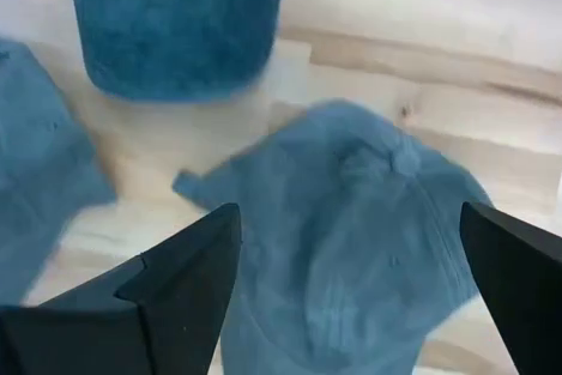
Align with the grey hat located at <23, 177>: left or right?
Left
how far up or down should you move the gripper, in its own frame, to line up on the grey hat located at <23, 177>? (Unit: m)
Down 0.038 m
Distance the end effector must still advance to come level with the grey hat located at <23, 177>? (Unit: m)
Around 0.121 m
